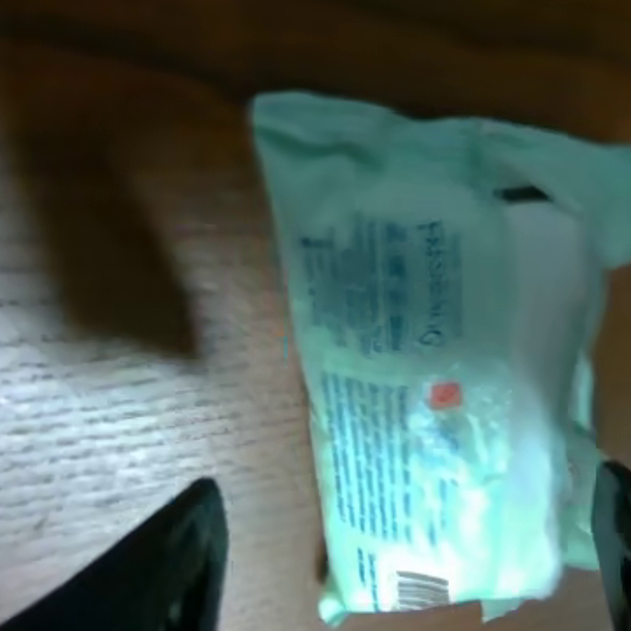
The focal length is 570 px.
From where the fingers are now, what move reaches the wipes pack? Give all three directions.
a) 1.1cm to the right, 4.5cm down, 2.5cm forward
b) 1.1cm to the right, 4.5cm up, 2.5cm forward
b)

